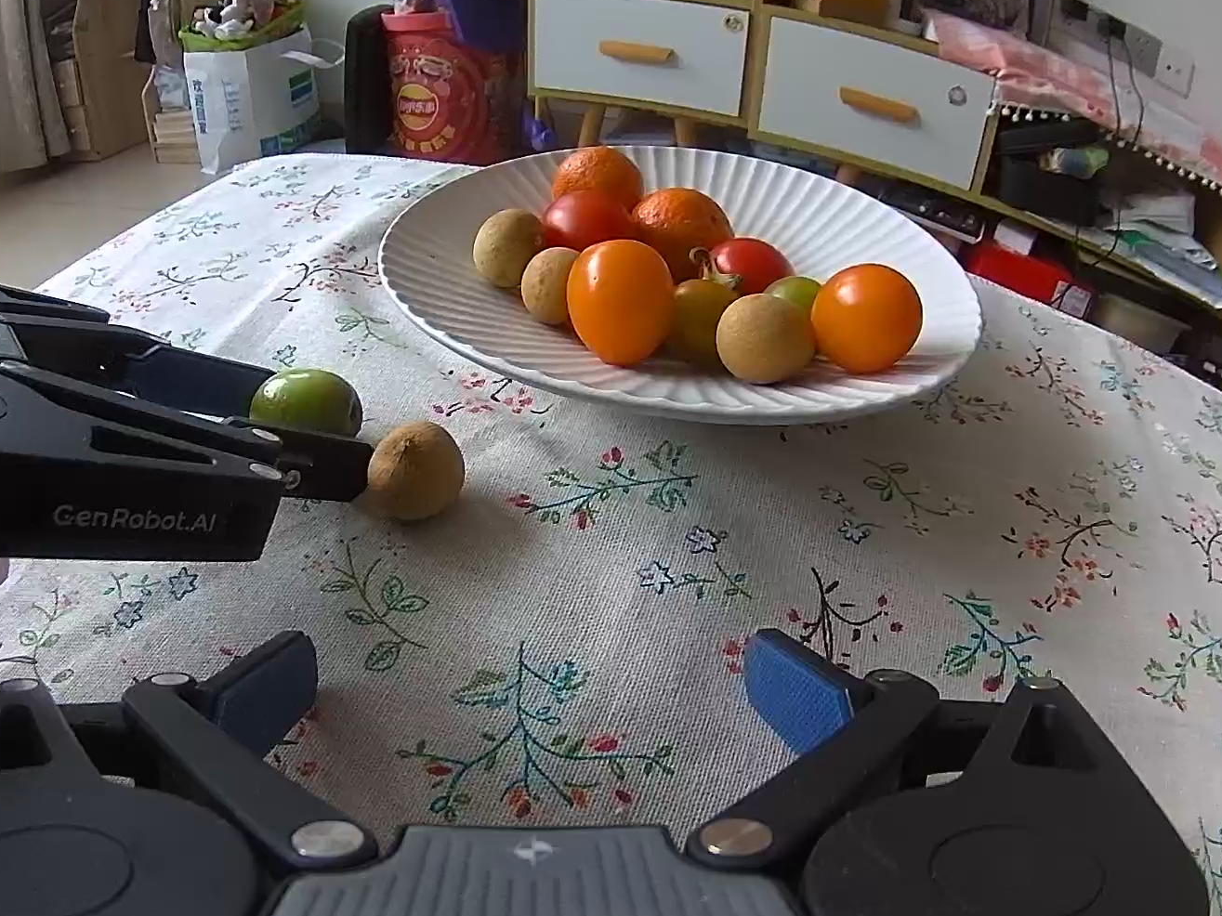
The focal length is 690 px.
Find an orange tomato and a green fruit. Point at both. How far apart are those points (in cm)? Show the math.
Orange tomato: at (621, 291), depth ≈ 19.3 cm
Green fruit: at (311, 400), depth ≈ 19.5 cm
Offset across the image ≈ 9.5 cm
Depth offset = 19.5 - 19.3 = 0.2 cm
Total distance = sqrt(offset across the image^2 + depth offset^2) = sqrt(9.5^2 + 0.2^2) = 9.5 cm
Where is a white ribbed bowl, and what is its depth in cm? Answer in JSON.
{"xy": [822, 224], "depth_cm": 26.3}
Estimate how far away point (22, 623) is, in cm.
15.9
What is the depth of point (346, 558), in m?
0.180
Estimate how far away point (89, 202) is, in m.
1.406
